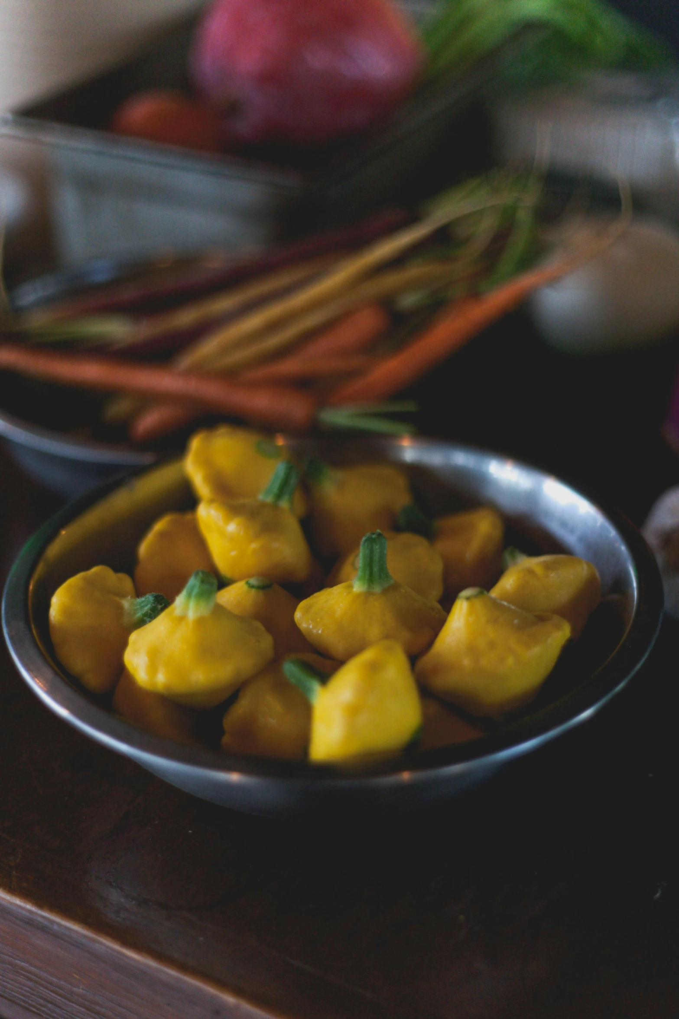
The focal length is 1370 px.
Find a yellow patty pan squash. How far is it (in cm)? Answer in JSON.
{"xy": [368, 609], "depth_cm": 44.9}
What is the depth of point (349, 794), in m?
0.402
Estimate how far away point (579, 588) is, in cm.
47.2
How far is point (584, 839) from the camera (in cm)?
46.2
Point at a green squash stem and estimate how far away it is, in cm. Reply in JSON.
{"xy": [373, 565], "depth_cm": 45.1}
